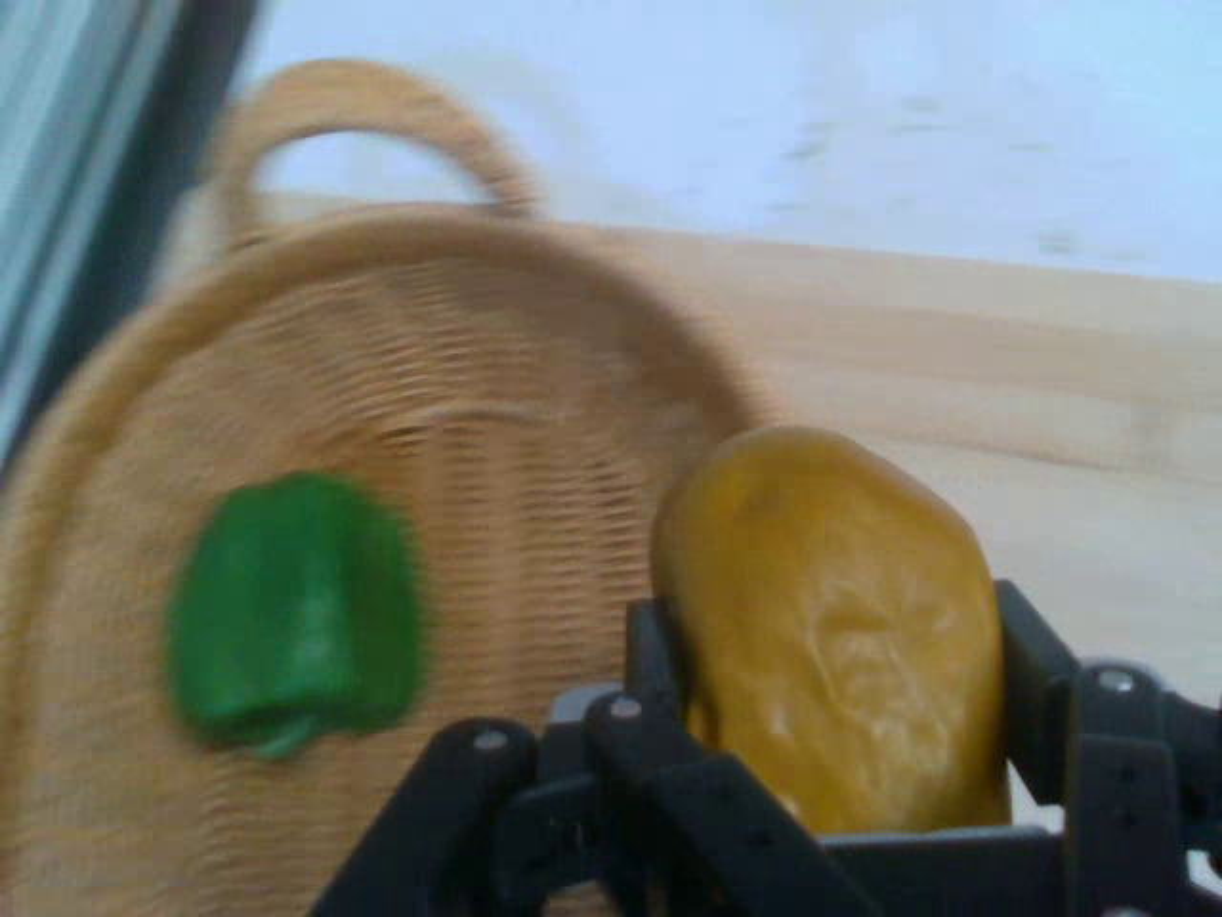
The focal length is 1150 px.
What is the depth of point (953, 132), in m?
0.42
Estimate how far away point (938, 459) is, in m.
0.38
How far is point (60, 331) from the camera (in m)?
0.46
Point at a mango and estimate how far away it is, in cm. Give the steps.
Pixel: (841, 633)
Edge pixels: (683, 639), (1000, 621)
Size in pixels = sqrt((1000 - 683)^2 + (639 - 621)^2) = 318 px
True size: about 4.4 cm
Depth = focal length * true size / size in pixels = 1150 * 4.4 / 318 = 15.9 cm
